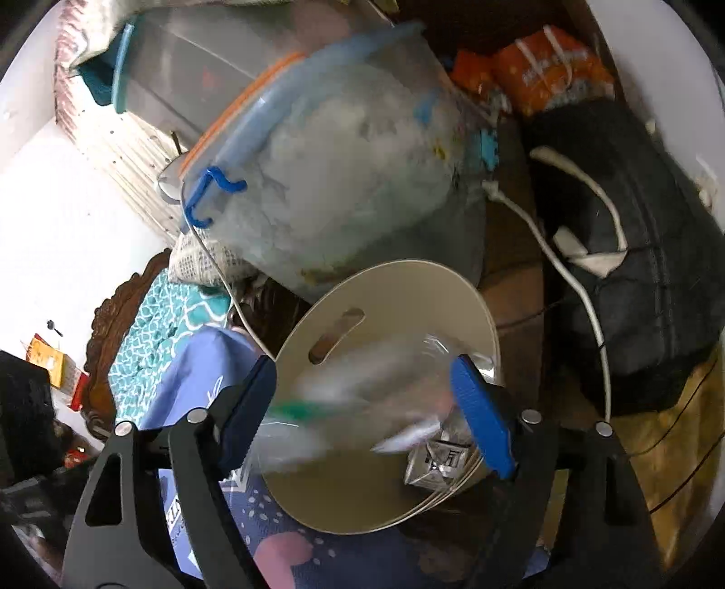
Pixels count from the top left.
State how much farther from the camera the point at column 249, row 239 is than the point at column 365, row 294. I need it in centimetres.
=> 16.6 cm
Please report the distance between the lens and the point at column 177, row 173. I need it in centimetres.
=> 38.1 cm
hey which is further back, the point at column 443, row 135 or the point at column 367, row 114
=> the point at column 443, row 135
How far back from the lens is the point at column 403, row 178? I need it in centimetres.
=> 28.2 cm
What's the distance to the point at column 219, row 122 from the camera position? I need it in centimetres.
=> 24.9 cm
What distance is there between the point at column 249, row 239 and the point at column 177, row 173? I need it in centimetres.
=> 19.1 cm
